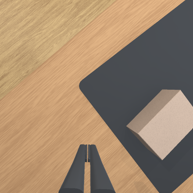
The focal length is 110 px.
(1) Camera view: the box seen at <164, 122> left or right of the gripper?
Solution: Hmm, right.
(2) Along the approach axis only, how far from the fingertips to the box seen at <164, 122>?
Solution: It's 8.1 cm.
